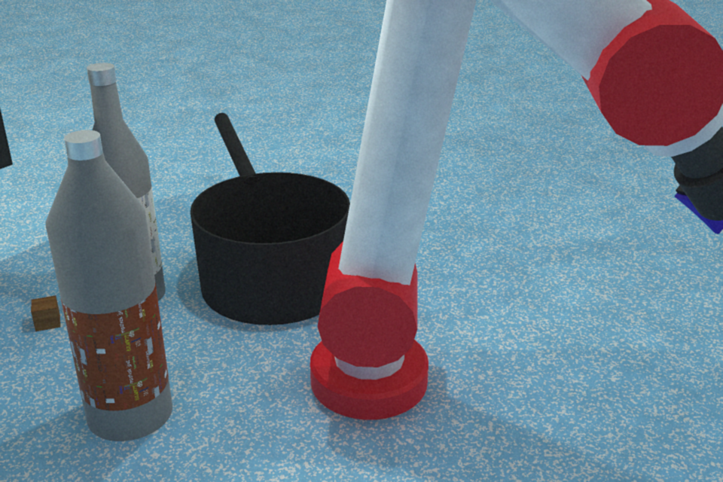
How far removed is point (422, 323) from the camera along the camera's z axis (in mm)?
1008

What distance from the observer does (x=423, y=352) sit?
0.901 meters

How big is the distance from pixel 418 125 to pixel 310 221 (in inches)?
17.42

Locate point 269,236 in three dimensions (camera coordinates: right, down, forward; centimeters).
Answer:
(-12.9, -0.7, 115.9)

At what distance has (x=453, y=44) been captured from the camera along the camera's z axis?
68.9 cm

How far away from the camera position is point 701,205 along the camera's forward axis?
29.20 inches

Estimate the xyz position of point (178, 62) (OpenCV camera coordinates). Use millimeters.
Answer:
(-430, -417, 1923)

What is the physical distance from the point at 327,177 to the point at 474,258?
34.1 centimetres

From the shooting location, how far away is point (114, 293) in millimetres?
744

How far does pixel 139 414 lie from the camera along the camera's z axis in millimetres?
818

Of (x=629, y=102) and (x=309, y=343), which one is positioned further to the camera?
(x=309, y=343)

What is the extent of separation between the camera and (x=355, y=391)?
84.2 centimetres

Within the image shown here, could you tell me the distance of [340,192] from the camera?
106.9 centimetres

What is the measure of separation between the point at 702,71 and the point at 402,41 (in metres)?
0.236

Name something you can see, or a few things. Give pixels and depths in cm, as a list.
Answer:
- bottle [108, 295]: 74.3 cm
- cube [45, 313]: 98.2 cm

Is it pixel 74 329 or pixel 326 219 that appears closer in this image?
pixel 74 329

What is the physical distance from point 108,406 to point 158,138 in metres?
0.809

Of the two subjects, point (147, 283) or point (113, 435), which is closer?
point (147, 283)
